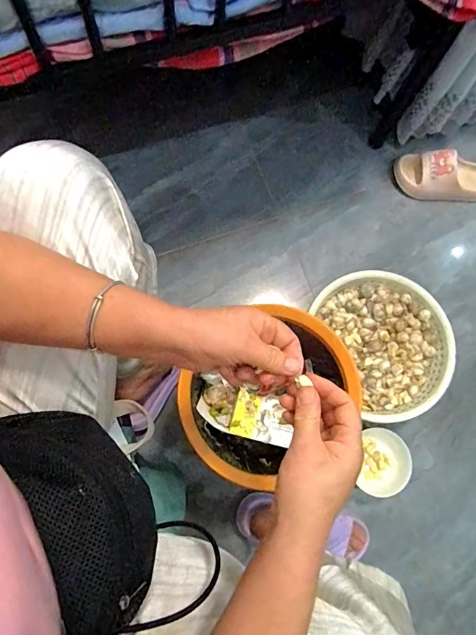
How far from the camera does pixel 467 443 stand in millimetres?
848

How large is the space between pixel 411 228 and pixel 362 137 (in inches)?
10.35

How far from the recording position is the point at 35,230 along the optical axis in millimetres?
381

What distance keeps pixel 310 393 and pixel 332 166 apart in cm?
79.9

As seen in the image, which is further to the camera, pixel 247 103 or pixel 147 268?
pixel 247 103

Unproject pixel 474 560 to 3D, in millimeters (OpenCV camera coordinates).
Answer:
(454, 469, 773)

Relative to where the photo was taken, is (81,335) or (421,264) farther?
(421,264)

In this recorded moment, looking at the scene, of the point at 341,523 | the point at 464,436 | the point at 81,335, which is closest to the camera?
the point at 81,335

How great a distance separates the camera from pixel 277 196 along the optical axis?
0.978 m

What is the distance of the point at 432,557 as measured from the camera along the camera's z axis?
77.6 cm

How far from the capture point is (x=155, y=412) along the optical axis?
79.3 centimetres

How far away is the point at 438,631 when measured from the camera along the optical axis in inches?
29.30

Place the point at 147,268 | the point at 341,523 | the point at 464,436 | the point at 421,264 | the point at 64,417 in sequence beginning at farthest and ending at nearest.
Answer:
1. the point at 421,264
2. the point at 464,436
3. the point at 341,523
4. the point at 147,268
5. the point at 64,417

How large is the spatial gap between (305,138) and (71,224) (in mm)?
790

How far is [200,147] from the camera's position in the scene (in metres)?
0.988

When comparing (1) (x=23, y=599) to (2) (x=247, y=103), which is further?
(2) (x=247, y=103)

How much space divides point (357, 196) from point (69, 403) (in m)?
0.817

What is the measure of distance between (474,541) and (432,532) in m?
0.082

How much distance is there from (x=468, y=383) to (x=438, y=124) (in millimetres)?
567

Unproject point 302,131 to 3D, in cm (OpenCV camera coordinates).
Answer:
(15.8, -45.9, 101.8)

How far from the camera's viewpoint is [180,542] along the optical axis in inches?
18.31

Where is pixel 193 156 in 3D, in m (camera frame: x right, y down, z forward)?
(-0.109, -0.387, 0.983)

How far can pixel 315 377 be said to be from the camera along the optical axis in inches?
14.37
